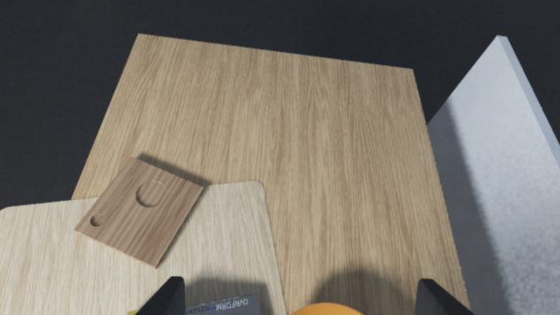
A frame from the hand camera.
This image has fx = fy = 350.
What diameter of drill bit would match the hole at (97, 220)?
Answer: about 1.9 cm
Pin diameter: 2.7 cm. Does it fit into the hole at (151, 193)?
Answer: yes
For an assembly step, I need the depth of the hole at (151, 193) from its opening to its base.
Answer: about 0.4 cm
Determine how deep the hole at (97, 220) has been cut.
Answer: about 0.4 cm
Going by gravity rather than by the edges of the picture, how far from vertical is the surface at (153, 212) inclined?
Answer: about 90 degrees
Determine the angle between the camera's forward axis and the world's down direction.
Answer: about 33 degrees
